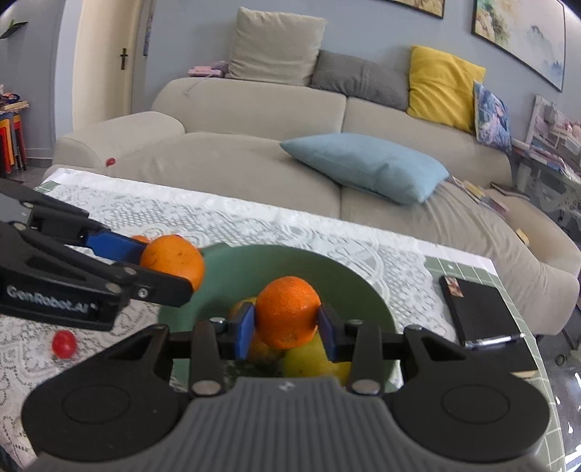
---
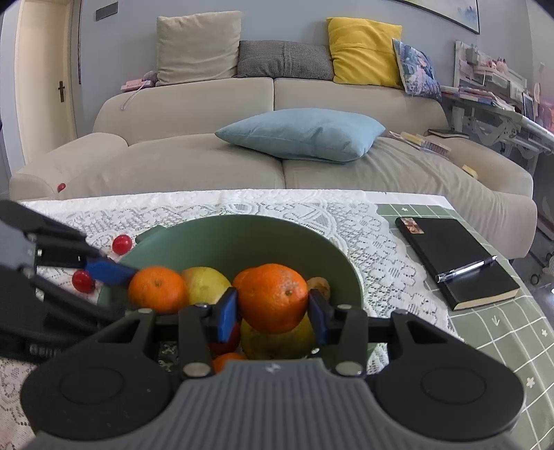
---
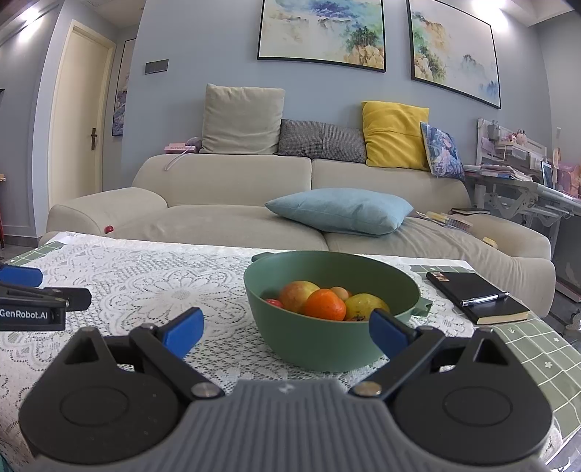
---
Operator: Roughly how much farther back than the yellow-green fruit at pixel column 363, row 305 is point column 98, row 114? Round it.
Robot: 204 centimeters
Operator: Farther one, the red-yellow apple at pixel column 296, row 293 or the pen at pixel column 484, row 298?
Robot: The pen
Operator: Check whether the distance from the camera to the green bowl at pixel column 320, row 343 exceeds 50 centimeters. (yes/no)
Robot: No
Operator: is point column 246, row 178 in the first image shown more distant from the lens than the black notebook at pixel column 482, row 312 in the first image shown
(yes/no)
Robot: Yes
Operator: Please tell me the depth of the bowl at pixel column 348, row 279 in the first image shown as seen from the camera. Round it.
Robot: 28 centimeters
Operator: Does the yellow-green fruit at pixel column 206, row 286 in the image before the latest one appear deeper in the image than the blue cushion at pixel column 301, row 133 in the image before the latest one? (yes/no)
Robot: No
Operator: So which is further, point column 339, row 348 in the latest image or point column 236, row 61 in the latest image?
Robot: Point column 236, row 61 in the latest image
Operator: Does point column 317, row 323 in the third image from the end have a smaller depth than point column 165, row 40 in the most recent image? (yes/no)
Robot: Yes
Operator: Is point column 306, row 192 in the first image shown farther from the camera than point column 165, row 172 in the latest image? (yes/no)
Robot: No
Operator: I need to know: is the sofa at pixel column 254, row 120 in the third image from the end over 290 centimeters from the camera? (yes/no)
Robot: No
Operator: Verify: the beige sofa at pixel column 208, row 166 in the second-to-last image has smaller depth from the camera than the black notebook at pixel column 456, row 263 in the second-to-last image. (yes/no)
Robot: No
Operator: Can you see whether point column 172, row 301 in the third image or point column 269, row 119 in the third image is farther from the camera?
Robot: Point column 269, row 119 in the third image
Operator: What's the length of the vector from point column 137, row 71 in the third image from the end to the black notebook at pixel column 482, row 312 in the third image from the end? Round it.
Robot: 332 centimeters
